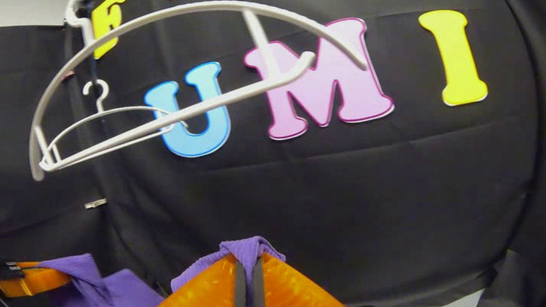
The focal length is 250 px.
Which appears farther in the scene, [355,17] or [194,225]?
[194,225]

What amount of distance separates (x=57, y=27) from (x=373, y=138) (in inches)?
59.85

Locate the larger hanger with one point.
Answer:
[185, 81]

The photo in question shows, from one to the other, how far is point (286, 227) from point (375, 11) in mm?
745

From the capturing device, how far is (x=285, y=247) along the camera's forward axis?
74.9 centimetres

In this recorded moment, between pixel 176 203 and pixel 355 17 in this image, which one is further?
pixel 176 203

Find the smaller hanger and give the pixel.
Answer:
(115,124)

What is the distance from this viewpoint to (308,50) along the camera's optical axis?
553 mm

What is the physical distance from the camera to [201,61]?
25.91 inches

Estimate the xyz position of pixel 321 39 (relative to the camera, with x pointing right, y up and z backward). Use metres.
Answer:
(0.126, 0.315, -0.536)

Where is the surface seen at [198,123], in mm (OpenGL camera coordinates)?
(-225, 104, -716)

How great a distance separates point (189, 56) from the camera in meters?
0.67

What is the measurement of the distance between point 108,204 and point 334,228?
3.178 feet

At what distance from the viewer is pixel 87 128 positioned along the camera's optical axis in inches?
33.74

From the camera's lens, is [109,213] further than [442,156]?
Yes

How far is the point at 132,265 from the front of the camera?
0.98 metres

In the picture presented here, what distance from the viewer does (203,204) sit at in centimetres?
79.5

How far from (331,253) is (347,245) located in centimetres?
6.1

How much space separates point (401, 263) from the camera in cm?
66.3

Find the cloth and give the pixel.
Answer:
(104, 292)
